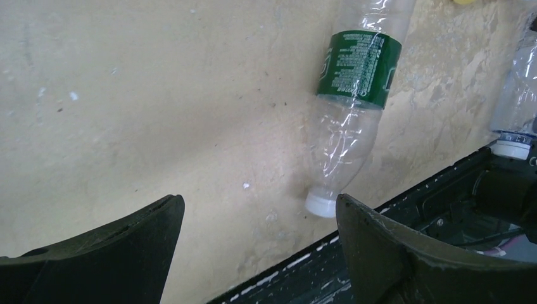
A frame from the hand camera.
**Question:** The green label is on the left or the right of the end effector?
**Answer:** Right

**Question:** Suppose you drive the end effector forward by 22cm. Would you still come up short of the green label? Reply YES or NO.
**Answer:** NO

